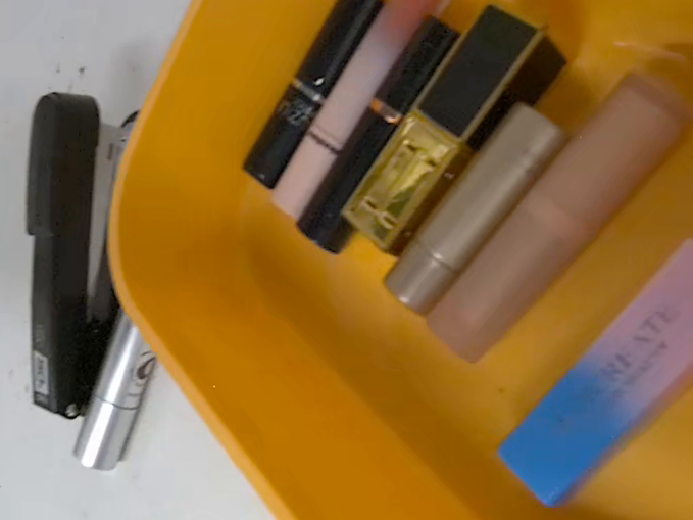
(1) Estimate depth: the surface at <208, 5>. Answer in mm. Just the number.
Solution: 246
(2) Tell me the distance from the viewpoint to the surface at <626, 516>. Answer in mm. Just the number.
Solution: 205
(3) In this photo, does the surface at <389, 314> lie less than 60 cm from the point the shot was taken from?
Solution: yes
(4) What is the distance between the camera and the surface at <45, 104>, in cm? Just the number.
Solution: 30.8
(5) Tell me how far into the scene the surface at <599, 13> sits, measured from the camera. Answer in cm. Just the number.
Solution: 23.1
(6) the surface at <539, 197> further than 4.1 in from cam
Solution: yes
